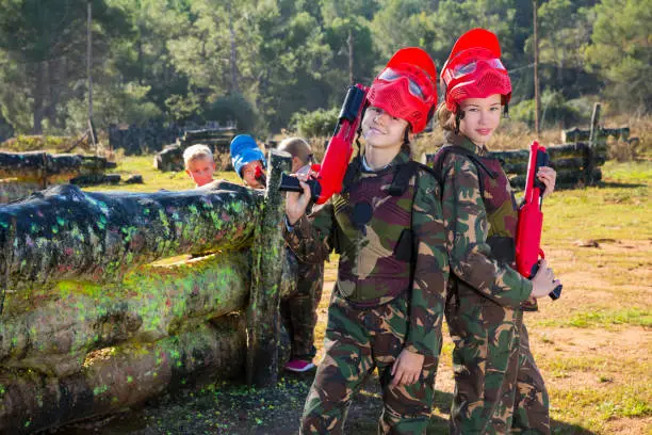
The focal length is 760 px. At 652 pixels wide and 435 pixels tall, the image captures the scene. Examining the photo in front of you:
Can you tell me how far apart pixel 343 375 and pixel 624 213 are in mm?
10787

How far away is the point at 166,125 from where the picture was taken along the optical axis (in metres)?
38.7

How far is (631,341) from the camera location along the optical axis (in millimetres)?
5758

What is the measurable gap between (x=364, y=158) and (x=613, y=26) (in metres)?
48.0

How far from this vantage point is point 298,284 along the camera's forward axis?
4.88 m

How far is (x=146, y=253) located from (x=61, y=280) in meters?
0.43

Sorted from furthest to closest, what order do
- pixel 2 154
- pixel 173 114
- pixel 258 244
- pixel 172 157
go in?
pixel 173 114 → pixel 172 157 → pixel 2 154 → pixel 258 244

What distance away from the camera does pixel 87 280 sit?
3336mm

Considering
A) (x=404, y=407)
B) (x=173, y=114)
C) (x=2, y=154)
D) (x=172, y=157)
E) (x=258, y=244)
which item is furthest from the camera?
(x=173, y=114)

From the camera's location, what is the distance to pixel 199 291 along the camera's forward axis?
3994 mm

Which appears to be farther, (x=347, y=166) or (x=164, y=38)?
(x=164, y=38)

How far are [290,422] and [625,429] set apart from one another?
1.83 meters

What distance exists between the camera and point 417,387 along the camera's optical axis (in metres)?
2.84

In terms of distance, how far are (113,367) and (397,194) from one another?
5.57 ft

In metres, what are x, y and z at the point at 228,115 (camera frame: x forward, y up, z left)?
(40.31, 5.38, 5.16)

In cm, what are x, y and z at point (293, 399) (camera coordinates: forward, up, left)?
(436, -104, 19)

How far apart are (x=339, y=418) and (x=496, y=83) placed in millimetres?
1456

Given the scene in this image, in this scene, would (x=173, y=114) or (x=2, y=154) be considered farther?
(x=173, y=114)

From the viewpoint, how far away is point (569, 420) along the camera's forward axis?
4266 mm

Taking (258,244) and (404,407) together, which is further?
(258,244)

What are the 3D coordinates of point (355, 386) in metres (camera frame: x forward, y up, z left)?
(2.87, -0.64, -0.11)

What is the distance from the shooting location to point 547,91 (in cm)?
4616

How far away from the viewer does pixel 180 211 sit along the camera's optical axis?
372 cm
